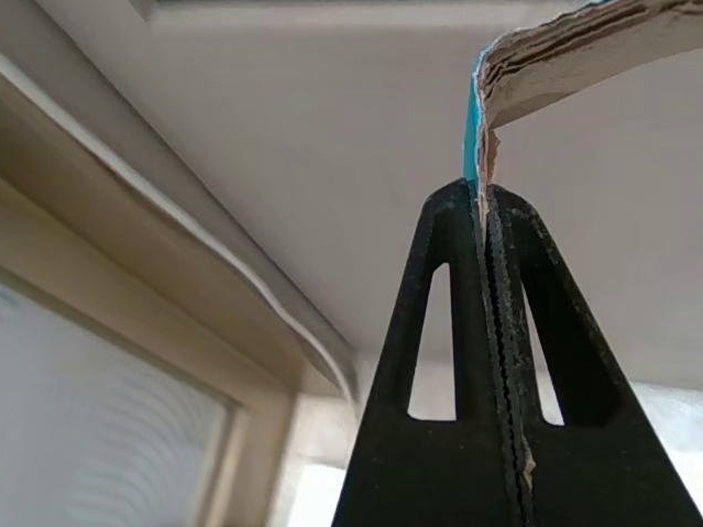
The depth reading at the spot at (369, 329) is 0.772 m.
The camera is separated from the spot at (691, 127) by 0.310 m.
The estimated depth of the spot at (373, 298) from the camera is 0.671 m.
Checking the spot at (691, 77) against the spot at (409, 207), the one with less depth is the spot at (691, 77).
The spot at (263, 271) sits 0.625 m from the camera.
